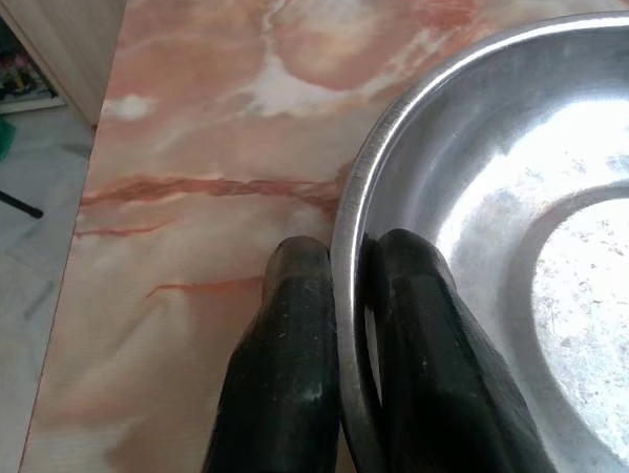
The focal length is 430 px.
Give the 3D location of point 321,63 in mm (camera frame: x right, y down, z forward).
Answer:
(3, -75, 183)

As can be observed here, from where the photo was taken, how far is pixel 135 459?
0.105 meters

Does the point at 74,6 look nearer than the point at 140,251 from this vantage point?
No

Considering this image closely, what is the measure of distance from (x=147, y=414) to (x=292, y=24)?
0.579 ft

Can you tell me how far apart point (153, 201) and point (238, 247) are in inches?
1.51

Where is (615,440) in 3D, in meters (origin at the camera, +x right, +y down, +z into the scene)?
(0.070, 0.048, 0.098)

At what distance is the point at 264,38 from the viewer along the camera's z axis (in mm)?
197

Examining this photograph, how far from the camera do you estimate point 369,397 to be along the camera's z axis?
73mm

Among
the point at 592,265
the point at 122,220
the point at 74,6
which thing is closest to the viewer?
the point at 592,265

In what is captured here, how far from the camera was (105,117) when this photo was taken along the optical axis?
17.6 cm

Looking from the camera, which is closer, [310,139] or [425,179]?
[425,179]

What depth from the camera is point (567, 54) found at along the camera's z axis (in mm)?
126

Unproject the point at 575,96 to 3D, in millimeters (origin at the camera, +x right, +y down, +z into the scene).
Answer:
(85, -46, 135)

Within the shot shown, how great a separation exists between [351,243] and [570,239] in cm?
7.7

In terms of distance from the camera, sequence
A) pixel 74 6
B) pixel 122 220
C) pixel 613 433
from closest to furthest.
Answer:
pixel 613 433 → pixel 122 220 → pixel 74 6

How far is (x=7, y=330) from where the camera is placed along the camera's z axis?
94.9 cm

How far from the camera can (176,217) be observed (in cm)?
14.4

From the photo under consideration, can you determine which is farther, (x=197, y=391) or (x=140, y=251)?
(x=140, y=251)

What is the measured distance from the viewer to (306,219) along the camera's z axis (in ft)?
0.450

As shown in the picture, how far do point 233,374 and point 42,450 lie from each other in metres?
0.080

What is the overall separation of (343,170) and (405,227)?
1.41 inches

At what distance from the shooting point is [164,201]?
0.485ft
